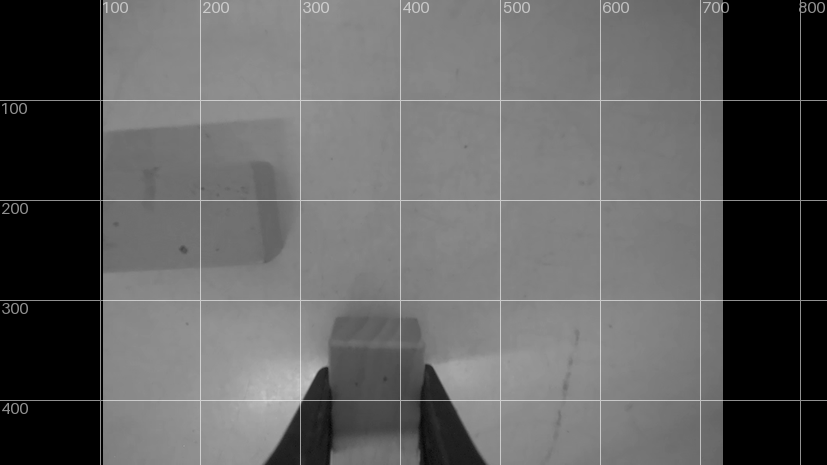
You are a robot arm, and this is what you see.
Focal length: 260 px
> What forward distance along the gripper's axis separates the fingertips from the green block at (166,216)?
0.8 centimetres
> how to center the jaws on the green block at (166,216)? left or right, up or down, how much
left by 6.3 centimetres, up by 5.7 centimetres
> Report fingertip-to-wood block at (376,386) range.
1.7 centimetres
